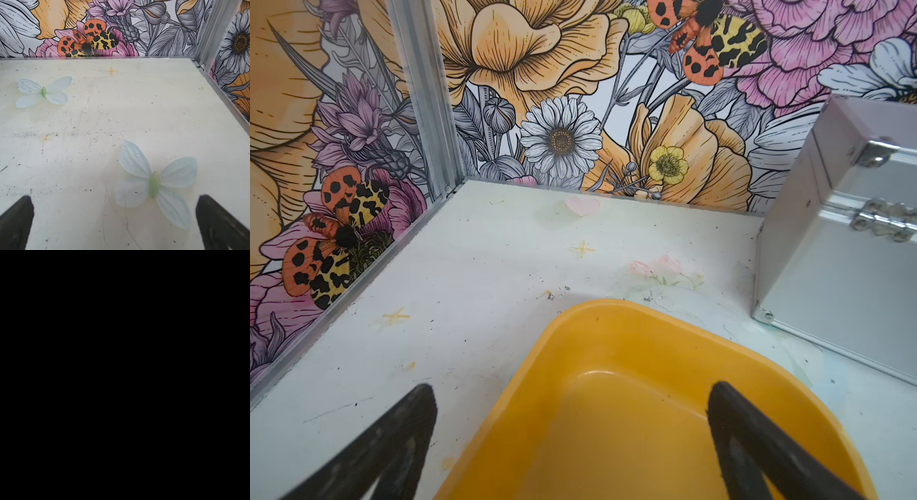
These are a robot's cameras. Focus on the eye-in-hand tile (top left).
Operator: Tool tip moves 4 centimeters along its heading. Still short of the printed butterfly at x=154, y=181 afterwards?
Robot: yes
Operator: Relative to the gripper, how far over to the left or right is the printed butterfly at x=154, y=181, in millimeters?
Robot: 51 millimeters right
